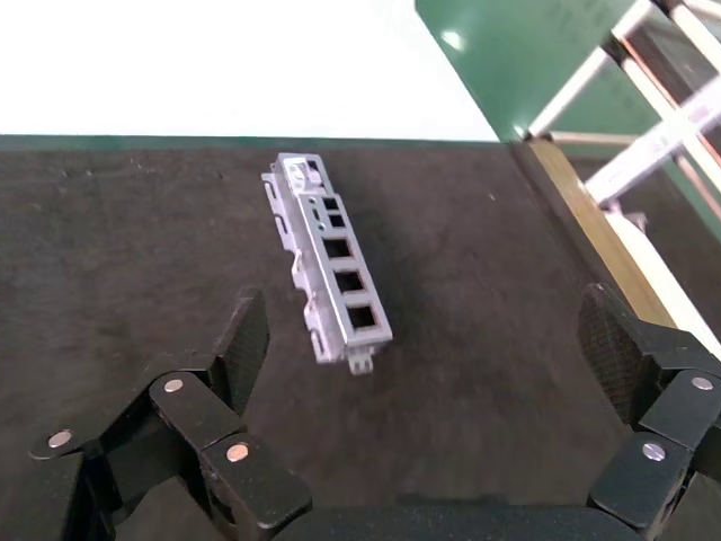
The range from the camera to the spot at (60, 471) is 87 millimeters.
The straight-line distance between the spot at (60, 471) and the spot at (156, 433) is 19 millimeters.
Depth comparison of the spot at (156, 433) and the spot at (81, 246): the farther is the spot at (81, 246).
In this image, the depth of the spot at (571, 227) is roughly 463 millimeters.
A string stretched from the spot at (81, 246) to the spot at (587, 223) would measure 421 millimeters.
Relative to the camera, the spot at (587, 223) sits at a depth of 467 millimeters.
